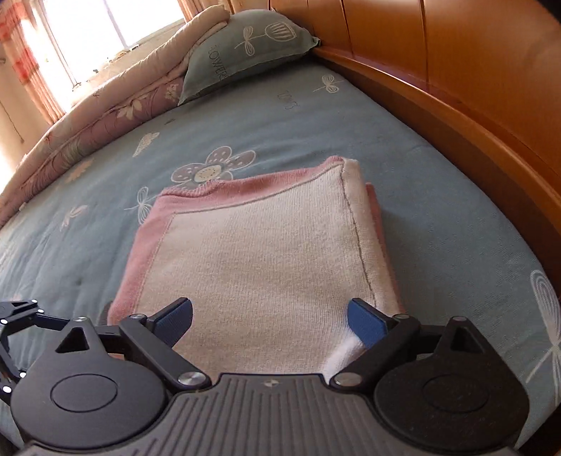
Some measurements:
1. Could you estimate how far the surface at [381, 358] is from the camera? Tell me briefly.
The camera is separated from the surface at [381, 358] by 6.5cm.
2. the depth at the folded garment at [263, 252]? Use a full sentence.
From the lens, the folded garment at [263, 252] is about 18.9cm away.
3. What's the depth of the surface at [214, 176] in this frame? Use a full sentence.
In this image, the depth of the surface at [214, 176] is roughly 38.9cm.
4. What is the depth value of the surface at [267, 368]? Tell me briefly.
The surface at [267, 368] lies at roughly 12.8cm from the camera.
5. Is distance camera to the surface at [102, 51] smaller than 80cm? Yes or no?
no
6. Quick one: depth of the surface at [66, 210]? Use a full sentence.
The distance between the camera and the surface at [66, 210] comes out to 52.9cm.
7. How far away from the viewer does the surface at [74, 413] sit? Tell me briefly.
The surface at [74, 413] sits 3.2cm from the camera.
